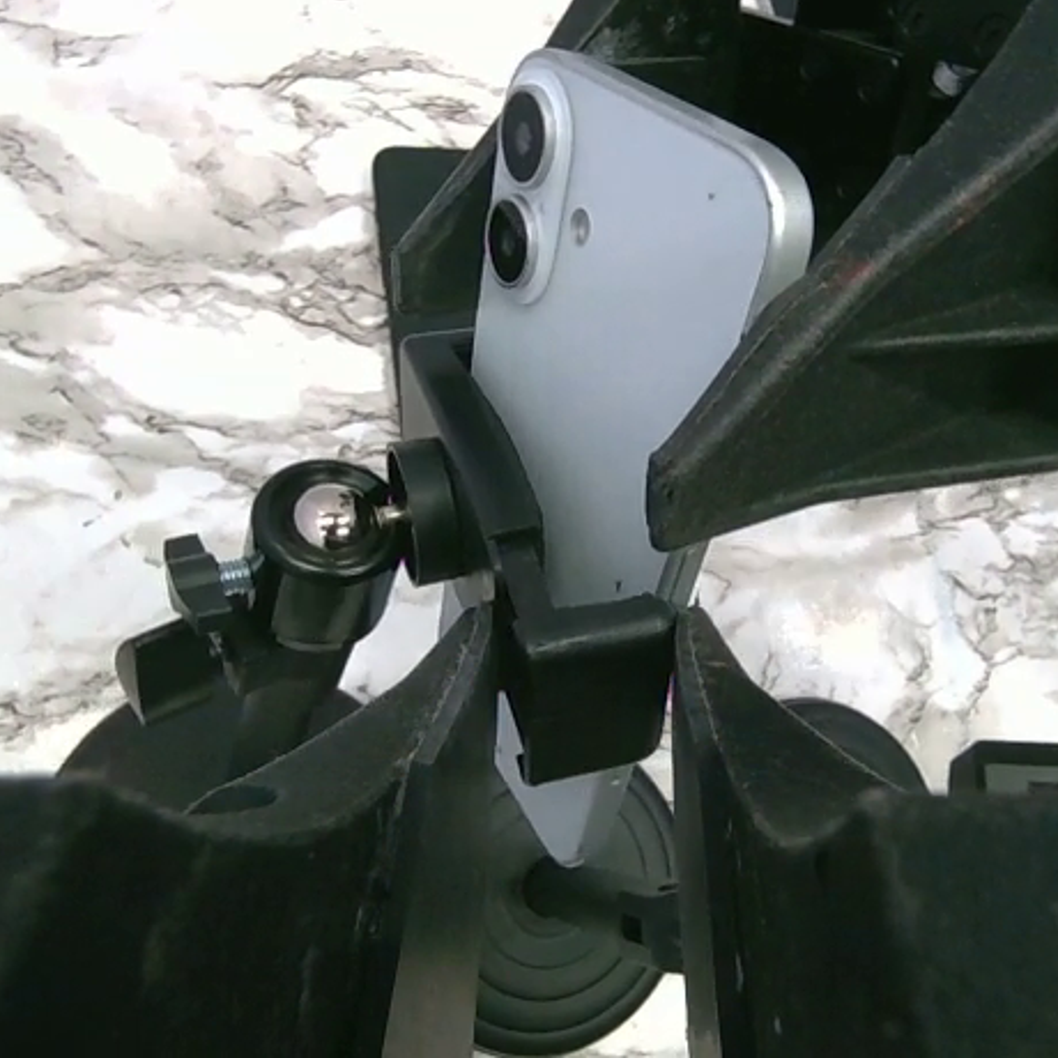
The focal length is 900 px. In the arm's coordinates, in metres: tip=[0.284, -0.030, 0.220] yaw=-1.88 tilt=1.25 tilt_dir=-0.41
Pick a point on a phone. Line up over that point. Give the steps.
Phone: at (649, 224)
Where the gripper would land: (588, 630)
Offset right in the picture ≈ -0.004 m
Offset up in the picture ≈ 0.048 m
Picture right, in the arm's axes = (cos(yaw), sin(yaw)) = (cos(-1.88), sin(-1.88)) = (-0.304, -0.953)
Picture up, in the arm's axes = (-sin(yaw), cos(yaw)) = (0.953, -0.304)
Move = offset right * picture right + offset up * picture up = -0.004 * (-0.304, -0.953) + 0.048 * (0.953, -0.304) = (0.047, -0.011) m
Goal = tip + move = (0.284, -0.030) + (0.047, -0.011) = (0.331, -0.041) m
Distance to move = sqrt(0.047^2 + (-0.011)^2) = 0.048 m
Lined up already (within 0.02 m)? 0.048 >= 0.02, so no
